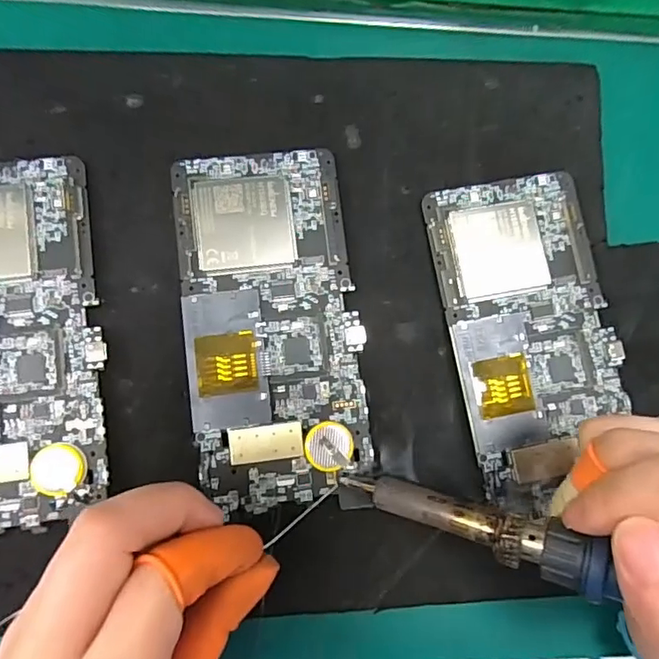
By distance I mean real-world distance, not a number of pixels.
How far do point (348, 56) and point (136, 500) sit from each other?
212mm

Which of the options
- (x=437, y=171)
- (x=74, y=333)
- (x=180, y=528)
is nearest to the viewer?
(x=180, y=528)

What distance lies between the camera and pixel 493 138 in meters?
0.248

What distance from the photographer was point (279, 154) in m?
0.234

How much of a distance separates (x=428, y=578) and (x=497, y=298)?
12.5 centimetres

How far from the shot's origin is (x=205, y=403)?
0.707 ft

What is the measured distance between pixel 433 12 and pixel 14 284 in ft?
0.750

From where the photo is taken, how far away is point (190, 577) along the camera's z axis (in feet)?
0.505

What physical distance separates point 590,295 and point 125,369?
0.685 ft

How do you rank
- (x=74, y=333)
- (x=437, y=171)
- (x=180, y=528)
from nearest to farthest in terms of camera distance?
(x=180, y=528)
(x=74, y=333)
(x=437, y=171)

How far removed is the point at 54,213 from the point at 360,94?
0.145 metres

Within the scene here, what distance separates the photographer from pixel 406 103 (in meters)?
0.244

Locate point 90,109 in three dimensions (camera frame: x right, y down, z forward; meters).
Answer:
(-0.105, -0.097, 0.230)

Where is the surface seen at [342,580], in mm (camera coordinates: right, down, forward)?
(6, 106, 221)

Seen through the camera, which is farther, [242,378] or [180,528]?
[242,378]

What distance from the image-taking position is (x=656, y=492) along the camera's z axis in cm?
13.9

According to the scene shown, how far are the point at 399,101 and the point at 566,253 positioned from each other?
0.104 meters

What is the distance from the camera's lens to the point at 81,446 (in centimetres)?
21.2

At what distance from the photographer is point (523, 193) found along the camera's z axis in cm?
24.1

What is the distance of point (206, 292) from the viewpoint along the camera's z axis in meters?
0.223

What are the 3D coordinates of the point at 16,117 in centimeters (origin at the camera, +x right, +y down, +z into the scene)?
(-13.4, -9.1, 22.4)

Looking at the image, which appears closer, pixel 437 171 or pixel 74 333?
pixel 74 333

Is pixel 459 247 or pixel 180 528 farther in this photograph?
pixel 459 247
